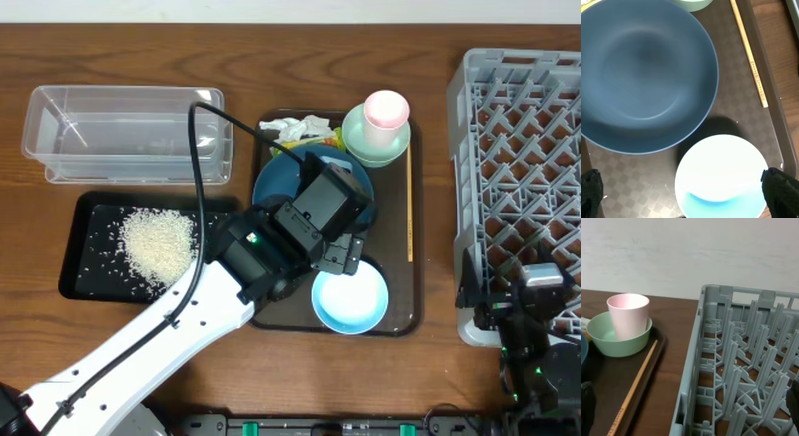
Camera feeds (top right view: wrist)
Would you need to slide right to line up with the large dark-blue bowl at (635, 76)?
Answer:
No
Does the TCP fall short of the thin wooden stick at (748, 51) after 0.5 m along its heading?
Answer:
No
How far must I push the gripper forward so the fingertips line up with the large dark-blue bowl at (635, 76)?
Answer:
20.6 cm
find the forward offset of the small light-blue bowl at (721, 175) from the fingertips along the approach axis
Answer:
14.1 cm
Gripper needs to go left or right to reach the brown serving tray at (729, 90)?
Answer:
Right
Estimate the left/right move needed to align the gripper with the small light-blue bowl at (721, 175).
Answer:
Right by 5.9 cm
